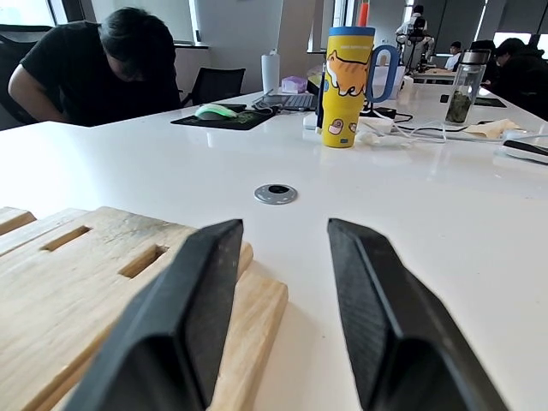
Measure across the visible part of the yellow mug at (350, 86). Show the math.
Real size ≈ 13.0 cm
Opposite edges: (324, 84), (391, 91)
Size in pixels = √((391 - 324)² + (91 - 84)²) = 67 px
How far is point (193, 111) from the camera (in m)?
0.90
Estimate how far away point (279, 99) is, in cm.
106.9
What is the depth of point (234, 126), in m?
0.71
